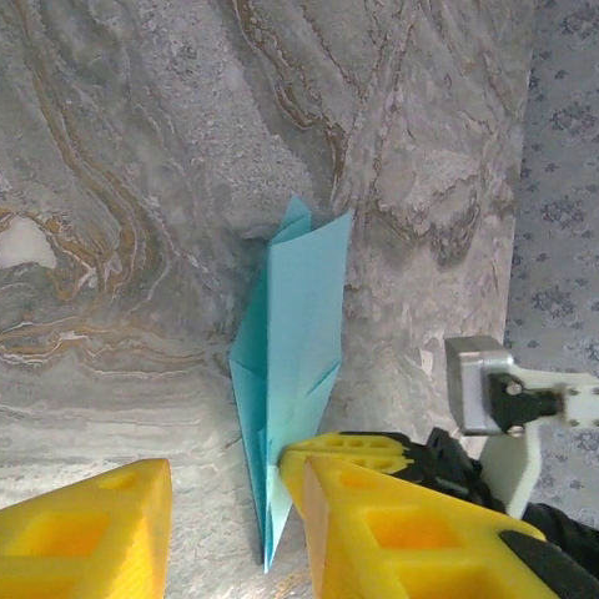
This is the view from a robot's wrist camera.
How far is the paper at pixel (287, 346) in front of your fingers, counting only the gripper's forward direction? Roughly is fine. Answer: about 17 cm
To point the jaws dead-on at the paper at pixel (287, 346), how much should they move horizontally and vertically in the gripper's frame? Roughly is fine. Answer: 3 cm to the right; 7 cm down
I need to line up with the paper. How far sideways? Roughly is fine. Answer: 3 cm to the right
